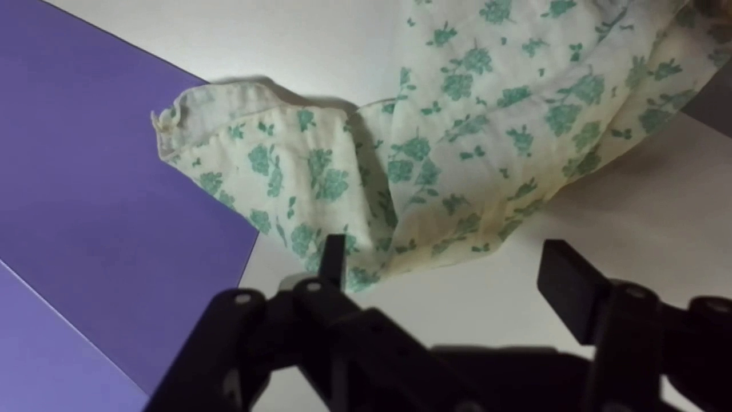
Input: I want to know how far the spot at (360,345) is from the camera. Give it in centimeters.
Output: 8.8 cm
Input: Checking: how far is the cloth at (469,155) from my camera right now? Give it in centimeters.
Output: 17.9 cm
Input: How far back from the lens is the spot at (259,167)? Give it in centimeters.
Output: 19.6 cm
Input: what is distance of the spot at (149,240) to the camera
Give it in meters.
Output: 0.256 m
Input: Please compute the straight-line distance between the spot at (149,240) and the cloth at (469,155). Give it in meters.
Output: 0.197 m
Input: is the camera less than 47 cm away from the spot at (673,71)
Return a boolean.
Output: true
